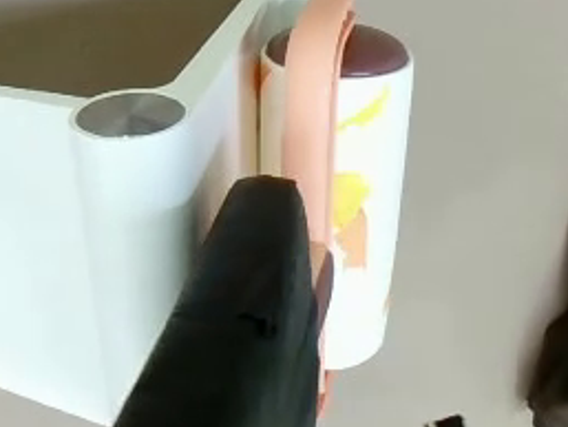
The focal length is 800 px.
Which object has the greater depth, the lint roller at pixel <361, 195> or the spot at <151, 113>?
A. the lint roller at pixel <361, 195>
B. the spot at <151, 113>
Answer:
A
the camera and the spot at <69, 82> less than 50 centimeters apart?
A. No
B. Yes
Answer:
B
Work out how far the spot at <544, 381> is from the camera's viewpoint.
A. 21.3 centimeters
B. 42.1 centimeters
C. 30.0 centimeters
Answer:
B
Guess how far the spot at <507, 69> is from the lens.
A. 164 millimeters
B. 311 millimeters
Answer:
B
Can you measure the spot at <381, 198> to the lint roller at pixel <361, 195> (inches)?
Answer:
0.3 inches
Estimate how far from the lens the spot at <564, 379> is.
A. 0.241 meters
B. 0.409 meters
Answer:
B
